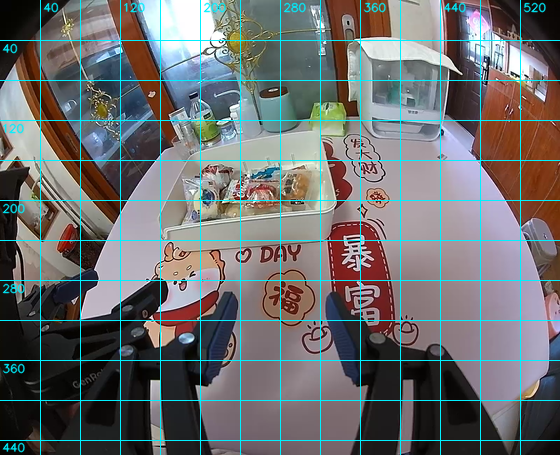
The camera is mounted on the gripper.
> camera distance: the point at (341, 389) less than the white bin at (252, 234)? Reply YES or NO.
YES
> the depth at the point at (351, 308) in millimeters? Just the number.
289
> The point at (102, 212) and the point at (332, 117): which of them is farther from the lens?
point at (102, 212)
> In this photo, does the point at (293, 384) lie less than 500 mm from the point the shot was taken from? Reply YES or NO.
YES
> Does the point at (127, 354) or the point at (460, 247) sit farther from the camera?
point at (460, 247)
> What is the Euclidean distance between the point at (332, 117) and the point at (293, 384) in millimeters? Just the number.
611
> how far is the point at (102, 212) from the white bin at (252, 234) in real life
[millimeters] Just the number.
1402
